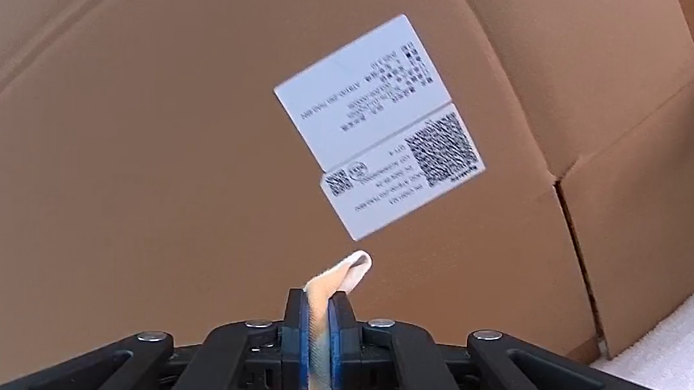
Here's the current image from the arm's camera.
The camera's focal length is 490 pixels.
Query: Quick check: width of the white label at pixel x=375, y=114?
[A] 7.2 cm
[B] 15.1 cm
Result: [A] 7.2 cm
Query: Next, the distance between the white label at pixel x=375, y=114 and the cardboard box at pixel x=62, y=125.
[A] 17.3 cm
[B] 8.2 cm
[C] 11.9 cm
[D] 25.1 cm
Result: [A] 17.3 cm
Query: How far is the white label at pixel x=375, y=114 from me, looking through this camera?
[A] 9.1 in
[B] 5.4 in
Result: [A] 9.1 in
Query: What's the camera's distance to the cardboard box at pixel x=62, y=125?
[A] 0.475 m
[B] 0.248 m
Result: [B] 0.248 m
